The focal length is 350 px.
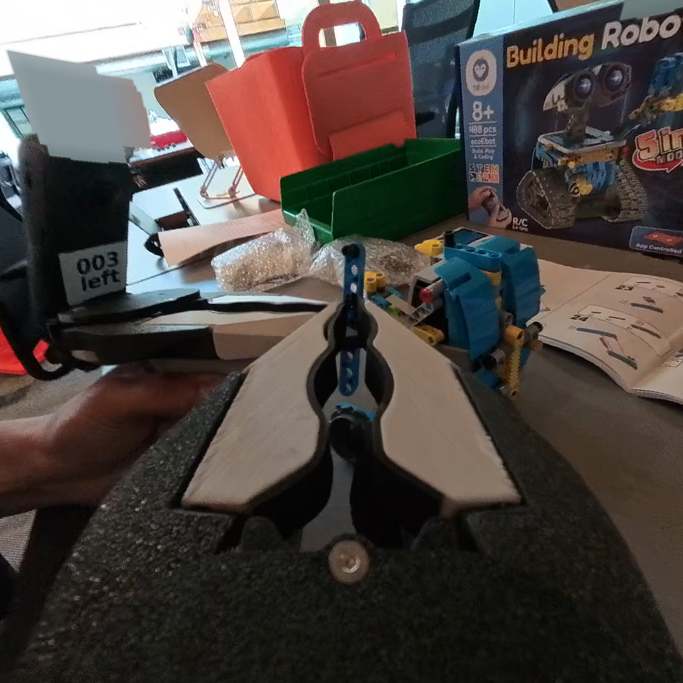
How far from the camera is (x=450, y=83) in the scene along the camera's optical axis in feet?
3.385

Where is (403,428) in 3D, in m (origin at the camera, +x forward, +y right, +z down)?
(0.078, 0.014, 0.019)

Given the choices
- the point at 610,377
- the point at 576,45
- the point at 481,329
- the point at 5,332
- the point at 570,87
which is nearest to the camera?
the point at 481,329

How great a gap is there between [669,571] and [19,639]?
1.036 ft

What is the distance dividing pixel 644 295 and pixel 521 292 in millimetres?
176

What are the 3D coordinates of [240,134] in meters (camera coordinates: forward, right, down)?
(0.808, -0.230, -0.479)

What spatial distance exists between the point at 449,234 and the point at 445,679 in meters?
0.202

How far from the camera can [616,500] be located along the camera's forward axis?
0.615ft

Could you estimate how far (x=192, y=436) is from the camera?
0.255 ft

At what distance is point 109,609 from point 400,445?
0.054m

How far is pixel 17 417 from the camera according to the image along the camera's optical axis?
5.167 ft

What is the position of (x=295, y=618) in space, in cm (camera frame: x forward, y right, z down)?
(4.6, -0.6, 3.6)

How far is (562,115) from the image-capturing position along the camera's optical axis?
36.0cm

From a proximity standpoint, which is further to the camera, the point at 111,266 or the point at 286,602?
the point at 111,266

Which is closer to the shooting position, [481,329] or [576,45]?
[481,329]

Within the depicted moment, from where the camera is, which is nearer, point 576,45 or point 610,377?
point 610,377

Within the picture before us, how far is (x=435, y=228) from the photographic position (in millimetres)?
558

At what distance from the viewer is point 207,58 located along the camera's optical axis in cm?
488.9

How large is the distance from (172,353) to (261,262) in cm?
36.5

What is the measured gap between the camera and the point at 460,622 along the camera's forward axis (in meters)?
0.045

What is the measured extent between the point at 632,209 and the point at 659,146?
2.48 inches

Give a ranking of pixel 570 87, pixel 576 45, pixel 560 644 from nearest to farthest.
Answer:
pixel 560 644 → pixel 576 45 → pixel 570 87

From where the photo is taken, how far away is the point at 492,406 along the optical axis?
3.25 inches
